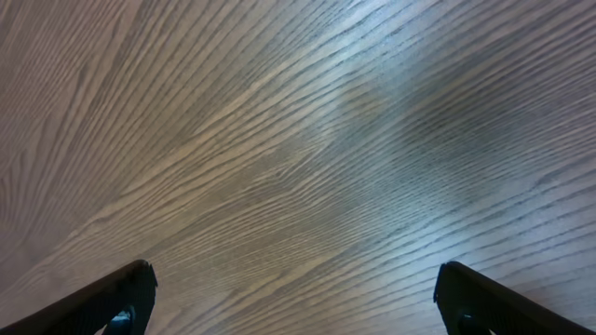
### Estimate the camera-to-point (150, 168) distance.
~32.0 centimetres

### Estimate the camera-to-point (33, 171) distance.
~39.5 centimetres

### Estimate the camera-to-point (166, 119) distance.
~28.9 centimetres

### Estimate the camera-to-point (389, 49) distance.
~20.4 centimetres

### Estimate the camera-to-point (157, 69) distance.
~27.1 centimetres

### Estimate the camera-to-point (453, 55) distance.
~19.3 centimetres

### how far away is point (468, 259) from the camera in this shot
~23.8 centimetres

